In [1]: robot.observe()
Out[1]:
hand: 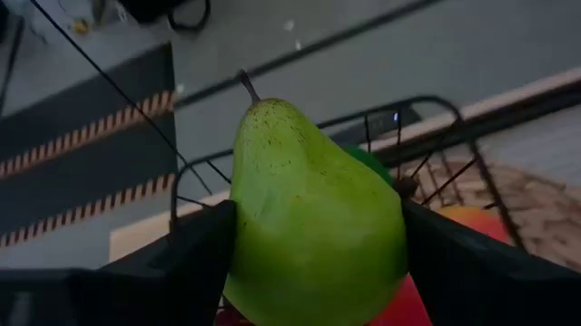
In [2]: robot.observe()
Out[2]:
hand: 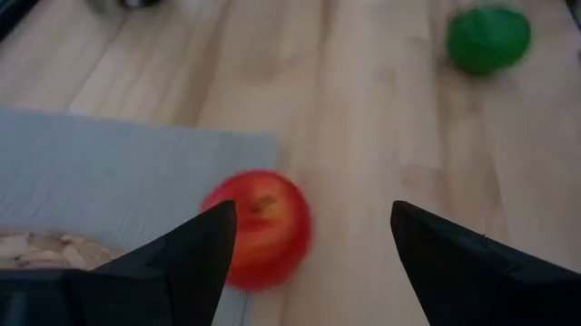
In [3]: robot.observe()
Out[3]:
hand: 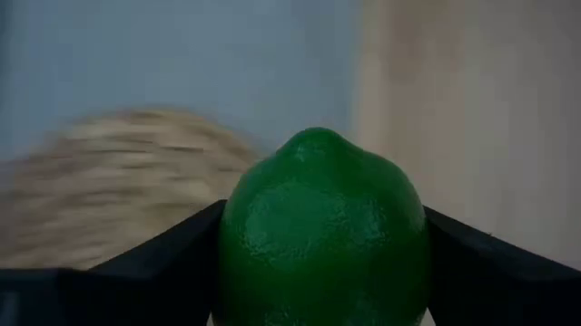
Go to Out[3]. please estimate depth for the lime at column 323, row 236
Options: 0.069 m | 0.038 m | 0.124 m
0.069 m

